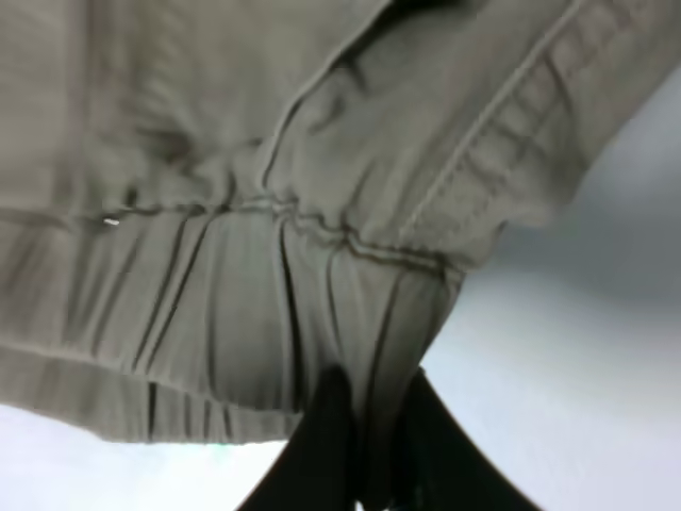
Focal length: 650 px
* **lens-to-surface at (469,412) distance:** 0.200 m
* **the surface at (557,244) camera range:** 0.192 m
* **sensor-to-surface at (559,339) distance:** 0.194 m
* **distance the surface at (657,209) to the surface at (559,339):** 0.046 m
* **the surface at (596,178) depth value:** 0.188 m
